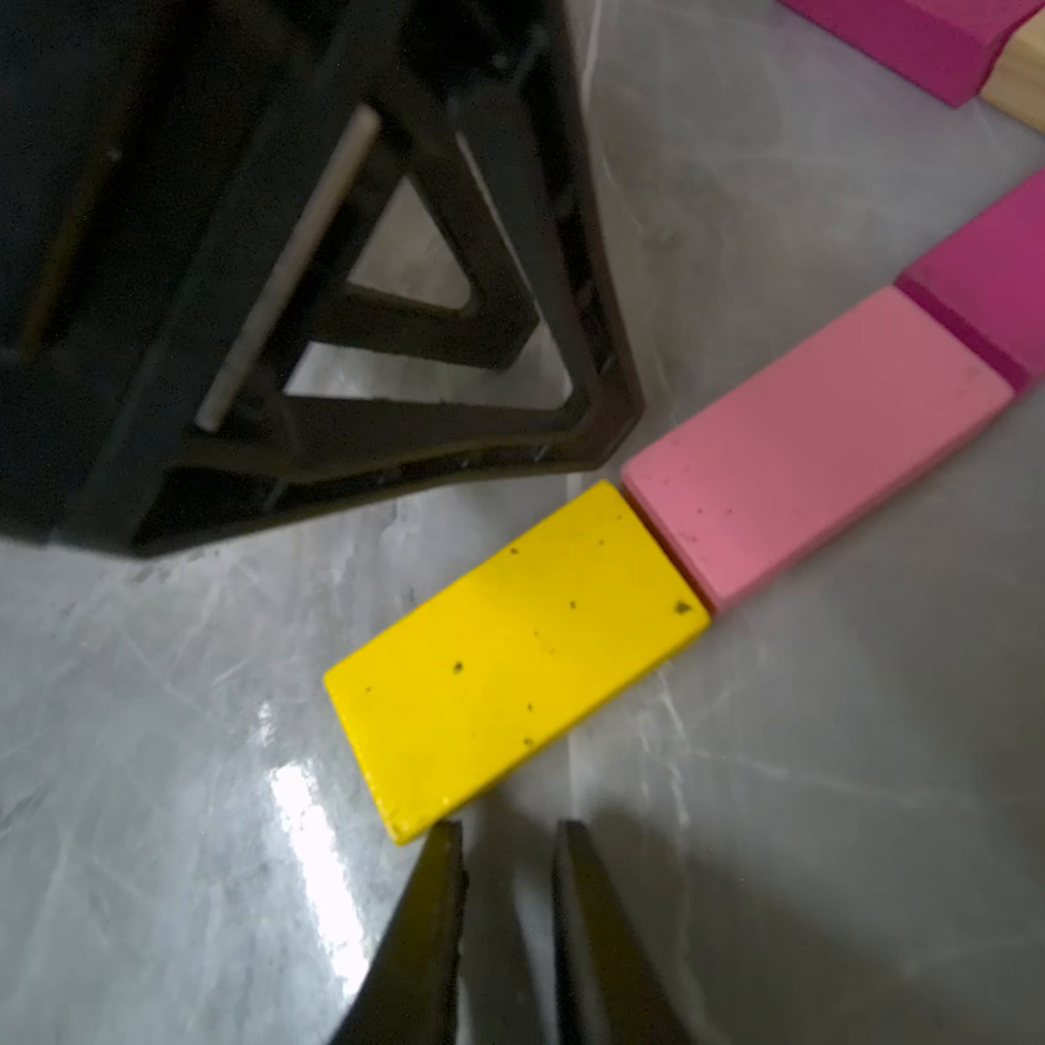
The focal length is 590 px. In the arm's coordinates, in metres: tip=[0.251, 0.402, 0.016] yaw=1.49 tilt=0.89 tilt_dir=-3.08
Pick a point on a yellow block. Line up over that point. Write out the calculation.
Yellow block: pixel (518, 652)
Spot straight below the gripper: (518, 852)
Offset right in the picture ≈ 0.003 m
Offset up in the picture ≈ 0.028 m
Picture right, in the arm's axes = (cos(yaw), sin(yaw)) = (cos(1.49), sin(1.49)) = (0.081, 0.997)
Picture up, in the arm's axes = (-sin(yaw), cos(yaw)) = (-0.997, 0.081)
Move = offset right · picture right + offset up · picture up = 0.003 · (0.081, 0.997) + 0.028 · (-0.997, 0.081) = (-0.028, 0.005) m
Goal = tip + move = (0.251, 0.402) + (-0.028, 0.005) = (0.223, 0.407) m
Length of the move = √((-0.028)² + 0.005²) = 0.028 m
Already lined up (within 0.02 m)? 0.028 ≥ 0.02, so no
